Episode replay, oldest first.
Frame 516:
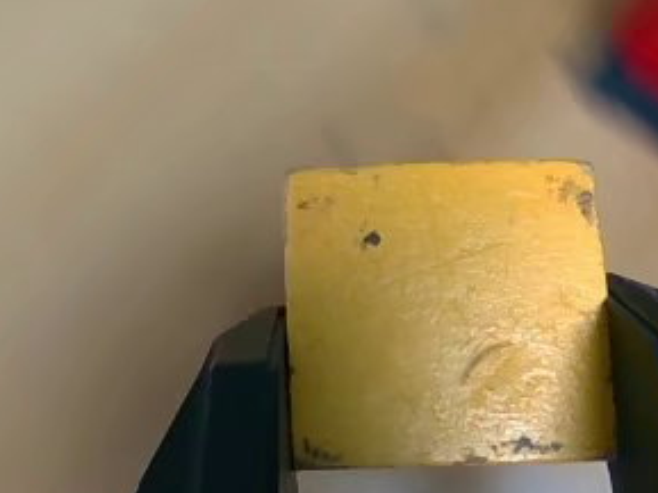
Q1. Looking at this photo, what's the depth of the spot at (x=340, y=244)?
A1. 11.8 cm

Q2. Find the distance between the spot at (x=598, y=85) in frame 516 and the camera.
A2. 21.1 cm

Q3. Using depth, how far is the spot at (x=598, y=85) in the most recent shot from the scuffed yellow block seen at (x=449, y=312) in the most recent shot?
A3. 11.6 cm

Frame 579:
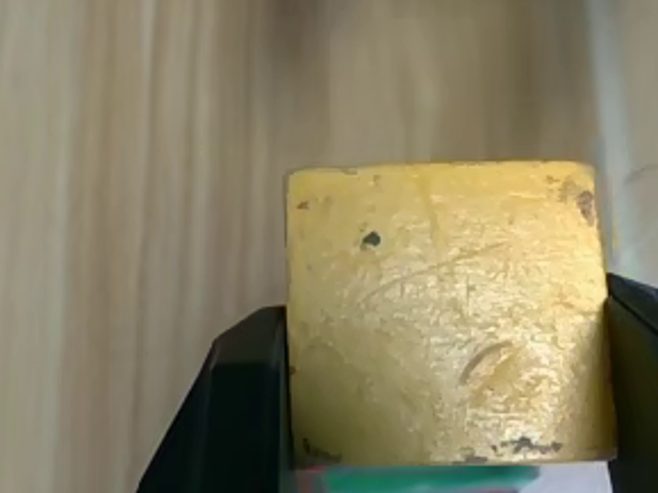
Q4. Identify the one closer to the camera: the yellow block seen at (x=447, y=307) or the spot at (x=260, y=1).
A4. the yellow block seen at (x=447, y=307)

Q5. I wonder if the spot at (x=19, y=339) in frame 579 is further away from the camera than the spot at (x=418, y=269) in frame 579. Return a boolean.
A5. true

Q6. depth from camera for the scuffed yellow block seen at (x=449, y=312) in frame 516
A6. 11.5 cm

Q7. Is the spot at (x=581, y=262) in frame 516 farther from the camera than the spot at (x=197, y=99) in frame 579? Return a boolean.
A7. false

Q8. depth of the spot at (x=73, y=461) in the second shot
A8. 25.3 cm

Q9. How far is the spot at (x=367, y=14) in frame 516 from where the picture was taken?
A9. 21.6 cm

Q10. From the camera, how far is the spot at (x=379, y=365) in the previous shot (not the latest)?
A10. 11.3 cm

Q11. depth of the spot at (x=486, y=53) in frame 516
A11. 21.3 cm

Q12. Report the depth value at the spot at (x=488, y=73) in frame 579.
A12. 27.5 cm

